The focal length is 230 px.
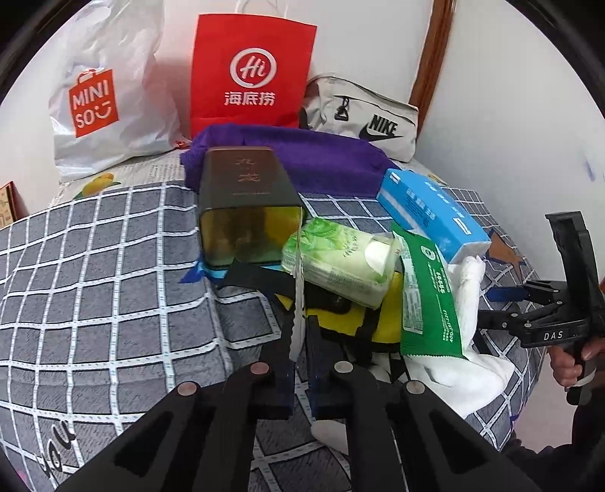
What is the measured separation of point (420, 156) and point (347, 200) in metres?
0.64

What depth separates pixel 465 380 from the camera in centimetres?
10.3

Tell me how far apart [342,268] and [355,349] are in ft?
0.17

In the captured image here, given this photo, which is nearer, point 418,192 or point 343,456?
point 343,456

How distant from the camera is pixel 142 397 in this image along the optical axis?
10.0 cm

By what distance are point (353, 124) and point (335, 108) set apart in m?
0.05

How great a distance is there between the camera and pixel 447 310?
138mm

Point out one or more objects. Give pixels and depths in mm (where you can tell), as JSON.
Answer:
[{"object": "grey Nike bag", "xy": [371, 117], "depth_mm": 441}, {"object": "yellow bag", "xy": [382, 322], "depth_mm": 143}, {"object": "light green tissue pack", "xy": [340, 257], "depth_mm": 148}, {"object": "red paper bag", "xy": [250, 72], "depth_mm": 313}, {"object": "purple towel", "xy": [303, 159]}, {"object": "thin white snack packet", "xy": [299, 299]}]

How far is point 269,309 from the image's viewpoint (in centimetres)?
16.8

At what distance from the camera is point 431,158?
0.67m

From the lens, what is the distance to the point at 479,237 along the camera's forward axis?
0.21 metres

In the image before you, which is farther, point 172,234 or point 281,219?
point 172,234

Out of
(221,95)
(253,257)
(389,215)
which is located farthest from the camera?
(221,95)

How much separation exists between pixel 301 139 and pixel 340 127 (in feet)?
0.33

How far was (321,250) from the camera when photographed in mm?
152

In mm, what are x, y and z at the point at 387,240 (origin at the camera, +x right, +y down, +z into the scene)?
(66, -17, 162)

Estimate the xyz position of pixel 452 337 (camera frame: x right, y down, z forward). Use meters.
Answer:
(0.101, 0.049, 0.122)

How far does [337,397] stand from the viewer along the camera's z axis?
0.06 meters
